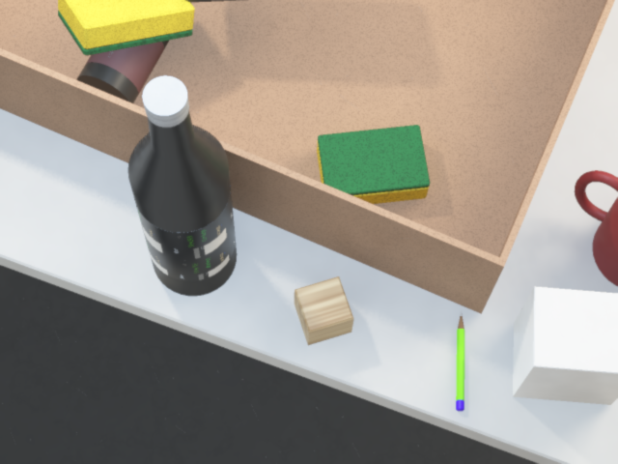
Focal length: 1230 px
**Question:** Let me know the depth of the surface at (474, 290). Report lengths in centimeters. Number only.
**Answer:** 104.8

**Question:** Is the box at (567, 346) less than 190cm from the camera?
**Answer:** Yes.

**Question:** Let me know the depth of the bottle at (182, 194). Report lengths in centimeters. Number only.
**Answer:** 90.4

